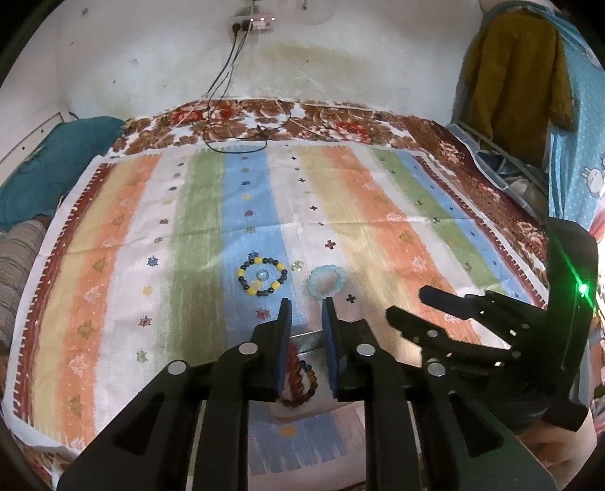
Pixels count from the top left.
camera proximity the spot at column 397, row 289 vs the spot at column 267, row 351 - The spot at column 267, row 351.
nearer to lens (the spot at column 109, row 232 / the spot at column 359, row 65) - The spot at column 109, row 232.
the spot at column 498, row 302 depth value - 0.141 m.
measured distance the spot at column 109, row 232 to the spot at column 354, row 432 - 0.579 m.
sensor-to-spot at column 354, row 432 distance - 0.216 m.
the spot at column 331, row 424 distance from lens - 0.224 m.
